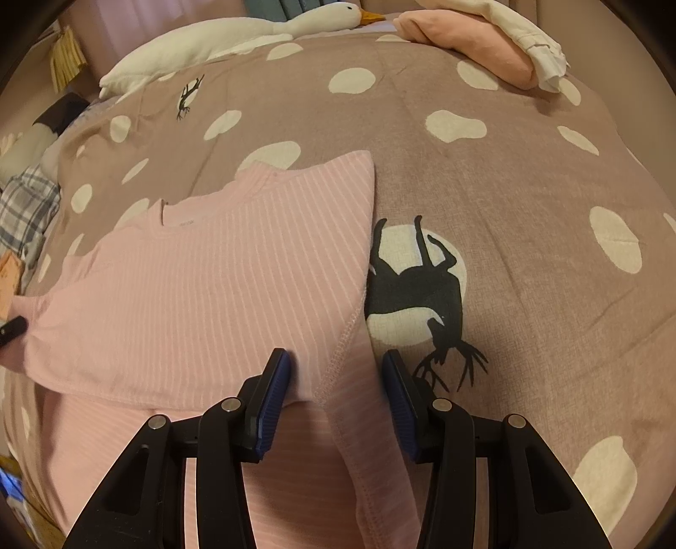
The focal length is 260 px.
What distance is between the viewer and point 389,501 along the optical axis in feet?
0.260

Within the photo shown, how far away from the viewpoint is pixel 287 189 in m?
0.177

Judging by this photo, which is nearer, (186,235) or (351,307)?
(351,307)

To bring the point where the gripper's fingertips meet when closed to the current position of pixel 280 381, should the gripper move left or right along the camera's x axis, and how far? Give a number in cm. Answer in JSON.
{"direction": "left", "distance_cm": 2.4}

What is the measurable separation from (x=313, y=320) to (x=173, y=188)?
263 mm

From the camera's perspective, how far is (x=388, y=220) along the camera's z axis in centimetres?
15.8

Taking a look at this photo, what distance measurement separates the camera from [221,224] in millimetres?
180

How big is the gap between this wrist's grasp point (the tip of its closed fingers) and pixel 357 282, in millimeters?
41

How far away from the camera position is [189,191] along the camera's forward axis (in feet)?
0.777

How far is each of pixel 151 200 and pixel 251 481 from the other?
12.87 inches

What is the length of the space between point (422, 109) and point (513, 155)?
0.116m

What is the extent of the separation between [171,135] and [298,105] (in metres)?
0.264

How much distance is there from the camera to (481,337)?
113mm

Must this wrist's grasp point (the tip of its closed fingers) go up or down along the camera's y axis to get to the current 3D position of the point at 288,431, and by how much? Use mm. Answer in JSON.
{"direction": "down", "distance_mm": 27}

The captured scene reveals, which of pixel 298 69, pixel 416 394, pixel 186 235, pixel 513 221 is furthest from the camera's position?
pixel 298 69

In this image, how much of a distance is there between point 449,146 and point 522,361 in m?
0.183

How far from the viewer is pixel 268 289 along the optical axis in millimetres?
142

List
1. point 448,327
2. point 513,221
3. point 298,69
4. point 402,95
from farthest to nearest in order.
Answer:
point 298,69
point 402,95
point 513,221
point 448,327

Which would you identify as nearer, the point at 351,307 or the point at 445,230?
the point at 351,307

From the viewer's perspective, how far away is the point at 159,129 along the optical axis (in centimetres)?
36.0

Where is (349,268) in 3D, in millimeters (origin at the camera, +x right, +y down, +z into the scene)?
(6, -11, 135)

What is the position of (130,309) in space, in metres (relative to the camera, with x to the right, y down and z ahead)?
(-0.170, 0.016, 0.166)

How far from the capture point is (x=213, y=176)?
23.8 cm

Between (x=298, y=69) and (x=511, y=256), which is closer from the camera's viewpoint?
(x=511, y=256)

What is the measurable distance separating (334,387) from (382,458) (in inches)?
1.49

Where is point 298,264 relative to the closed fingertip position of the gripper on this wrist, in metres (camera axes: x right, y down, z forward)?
(-0.023, -0.051, 0.015)

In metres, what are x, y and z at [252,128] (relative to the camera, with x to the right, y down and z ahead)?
(-0.109, -0.208, 0.275)
